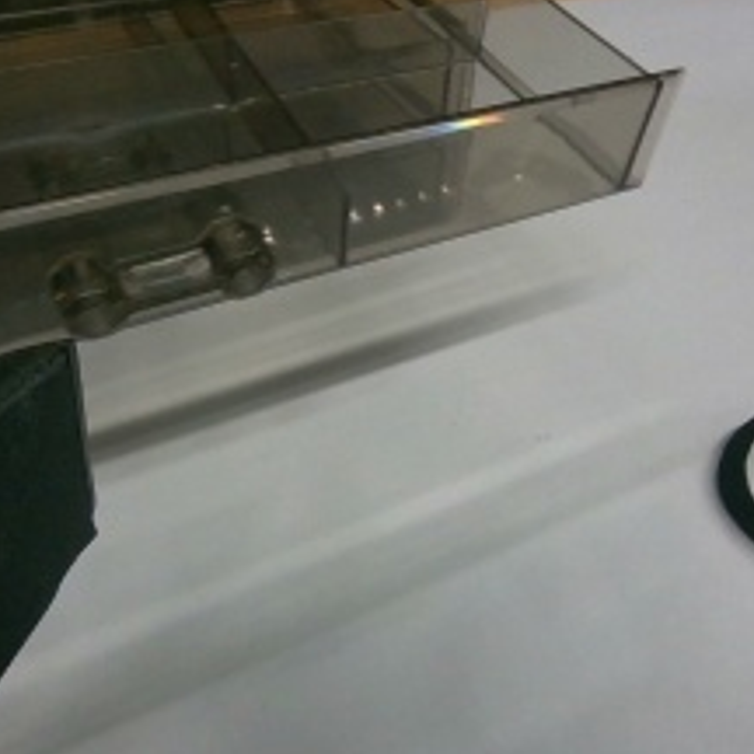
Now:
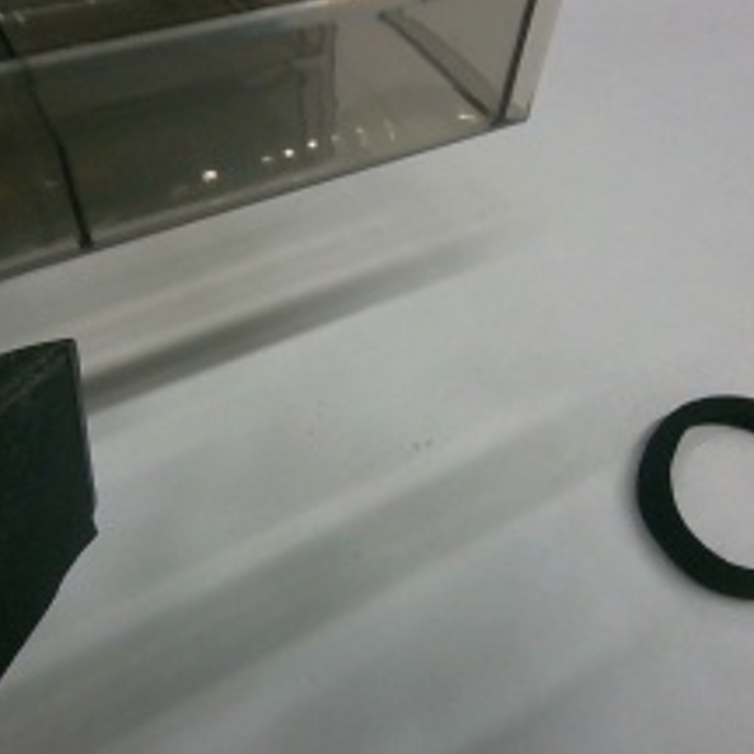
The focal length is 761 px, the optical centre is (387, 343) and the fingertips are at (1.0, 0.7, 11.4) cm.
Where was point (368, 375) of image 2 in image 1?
[496, 383]
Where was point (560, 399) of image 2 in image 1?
[652, 409]
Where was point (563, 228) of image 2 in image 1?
[651, 274]
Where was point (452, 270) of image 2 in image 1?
[561, 304]
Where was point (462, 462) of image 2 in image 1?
[574, 453]
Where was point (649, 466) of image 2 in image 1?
[727, 463]
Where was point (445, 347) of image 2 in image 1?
[557, 364]
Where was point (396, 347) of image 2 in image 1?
[517, 363]
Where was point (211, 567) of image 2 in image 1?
[354, 530]
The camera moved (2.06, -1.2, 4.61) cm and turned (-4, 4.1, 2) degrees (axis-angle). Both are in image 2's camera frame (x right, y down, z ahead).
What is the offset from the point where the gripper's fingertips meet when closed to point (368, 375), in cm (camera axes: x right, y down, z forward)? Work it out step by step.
In image 1: (496, 383)
Lens distortion: small
Corrected for the turn = (496, 383) rotated by (4, -4.1, -2) degrees = (441, 327)
Shift in x = 441 - 368 = 73 px
Pixels from centre = 441 - 387 = 54 px
Depth = (focal length · move right - pixels from centre · move ahead) / shift = (761 · 2.06 - 54 · 4.61) / 73 = (1567.66 - 248.94) / 73 = 1318.72 / 73 = 18.1 cm
Right of the camera = (x - centre x) · depth / focal length = (368 - 387) · 18.1 / 761 = -0.5 cm
Down from the camera = (y - centre y) · depth / focal length = (375 - 343) · 18.1 / 761 = 0.8 cm
From the fingertips = (right, down, depth) - fingertips = (-0.5, 0.8, 18.1) - (1.0, 0.7, 11.4) = (-1.5, 0.1, 6.7) cm
Is that point where the fingertips would close? no
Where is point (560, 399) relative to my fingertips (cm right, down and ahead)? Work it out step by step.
In image 1: (652, 409)
Lens distortion: small
Corrected for the turn = (652, 409) rotated by (4, -4.1, -2) degrees = (593, 347)
Shift in y = 347 - 399 = -52 px
Pixels from centre = 347 - 343 = 4 px
Depth = (focal length · move down - pixels from centre · move ahead) / shift = (761 · (-1.2) - 4 · 4.61) / (-52) = (-913.2 - 18.44) / (-52) = -931.64 / (-52) = 17.9 cm
Right of the camera = (x - centre x) · depth / focal length = (560 - 387) · 17.9 / 761 = 4.1 cm
Down from the camera = (y - centre y) · depth / focal length = (399 - 343) · 17.9 / 761 = 1.3 cm
From the fingertips = (right, down, depth) - fingertips = (4.1, 1.3, 17.9) - (1.0, 0.7, 11.4) = (3.1, 0.6, 6.5) cm
Is that point where the fingertips would close? no
